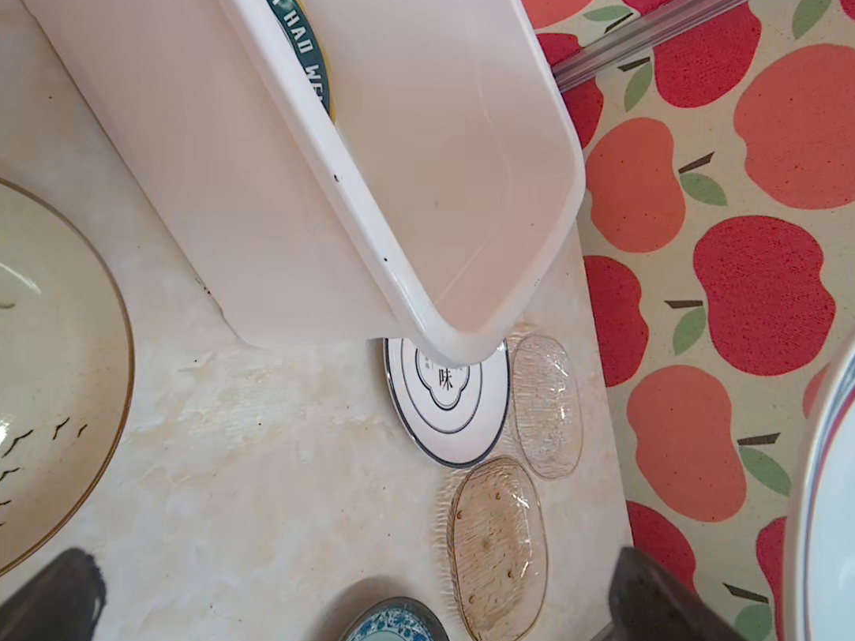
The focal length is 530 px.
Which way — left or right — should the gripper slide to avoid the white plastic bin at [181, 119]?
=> Right.
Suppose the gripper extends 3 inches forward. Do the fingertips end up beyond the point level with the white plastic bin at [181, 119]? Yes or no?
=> No.
